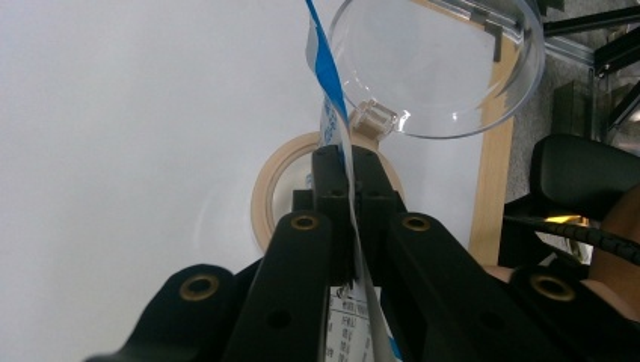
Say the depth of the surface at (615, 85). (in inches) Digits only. 51.3
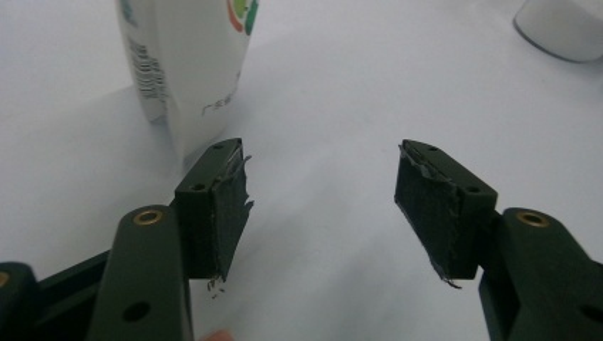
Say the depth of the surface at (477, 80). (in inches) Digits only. 8.8
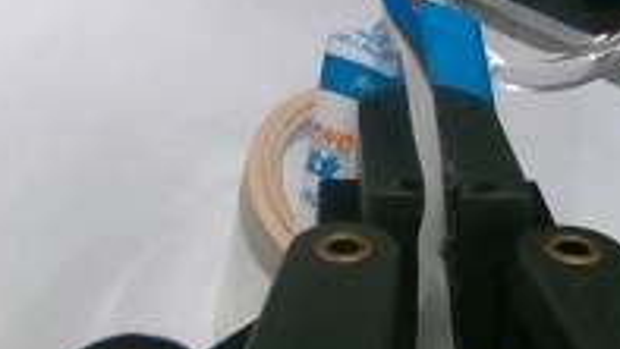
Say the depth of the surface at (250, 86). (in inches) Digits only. 13.5
